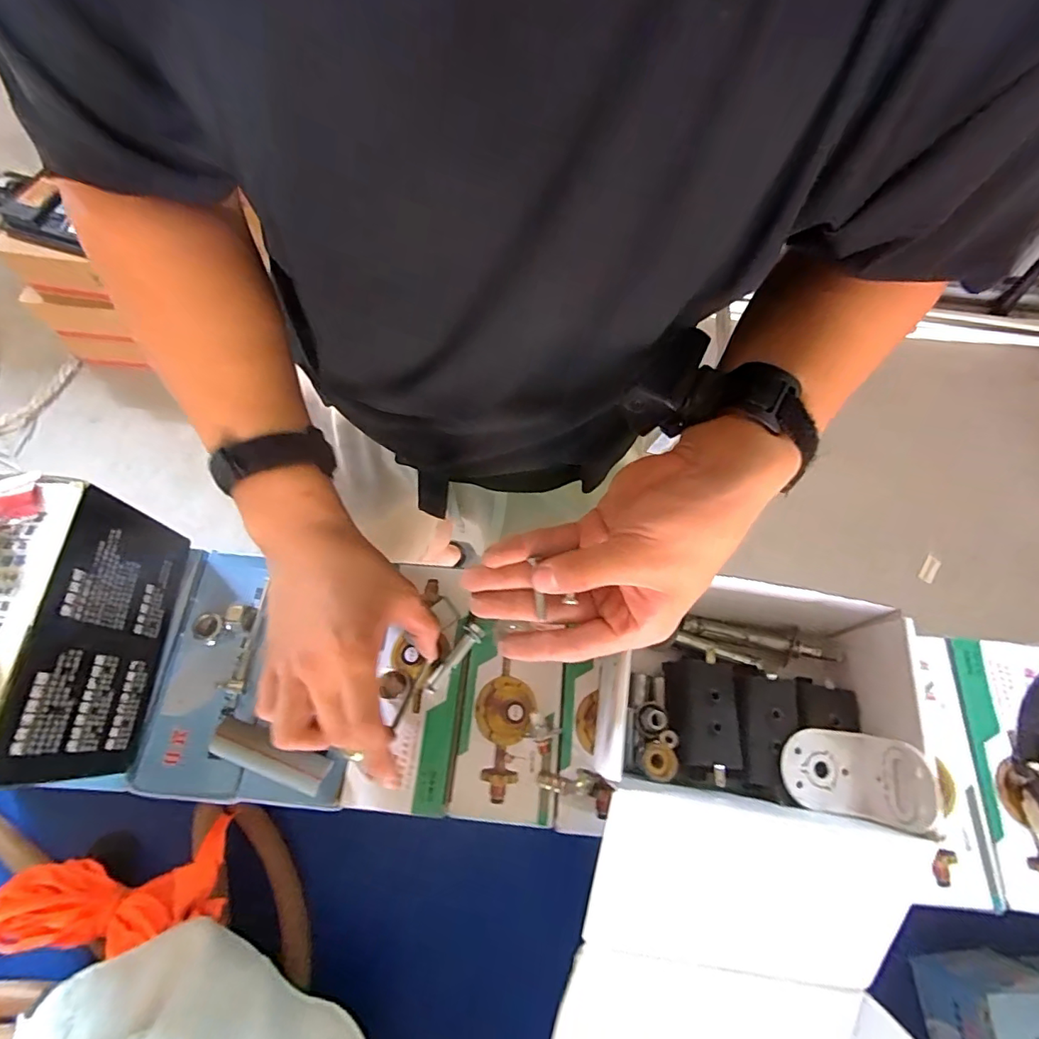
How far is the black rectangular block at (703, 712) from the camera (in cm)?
34.6
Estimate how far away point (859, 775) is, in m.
0.277
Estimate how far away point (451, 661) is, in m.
0.376
